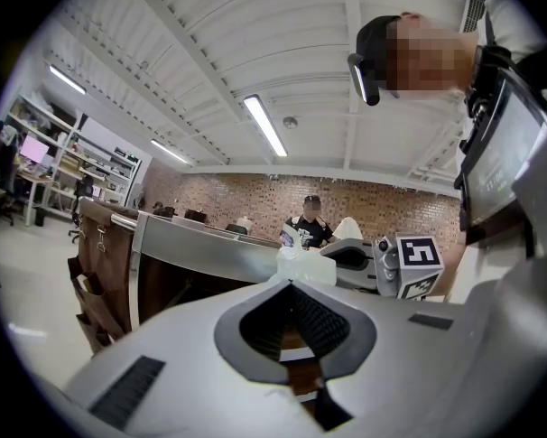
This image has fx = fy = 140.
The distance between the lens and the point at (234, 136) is two hundred forty-eight centimetres.
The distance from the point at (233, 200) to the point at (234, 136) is one hundred thirty-seven centimetres.
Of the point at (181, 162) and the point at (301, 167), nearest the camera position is the point at (301, 167).
